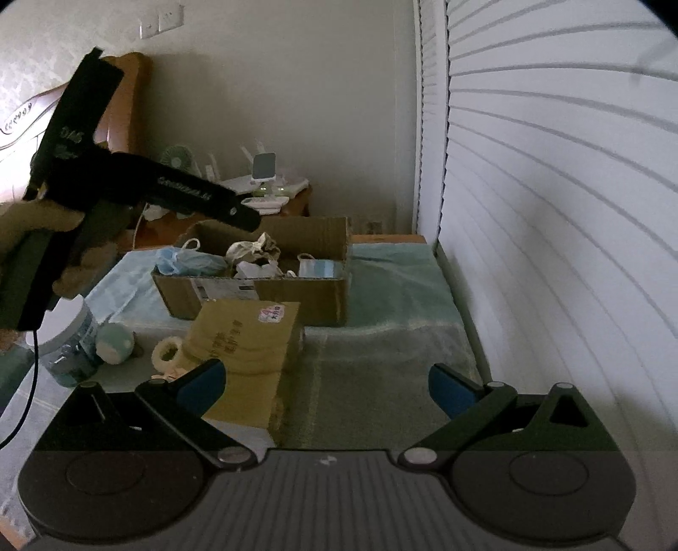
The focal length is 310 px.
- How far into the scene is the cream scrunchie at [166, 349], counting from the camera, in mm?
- 311 mm
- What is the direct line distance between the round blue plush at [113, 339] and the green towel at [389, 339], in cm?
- 29.8 cm
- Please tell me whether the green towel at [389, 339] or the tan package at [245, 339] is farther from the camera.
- The green towel
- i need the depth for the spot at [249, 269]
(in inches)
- 14.0 in
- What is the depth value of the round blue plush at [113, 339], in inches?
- 11.3 in
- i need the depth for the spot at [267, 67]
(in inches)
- 30.9 in
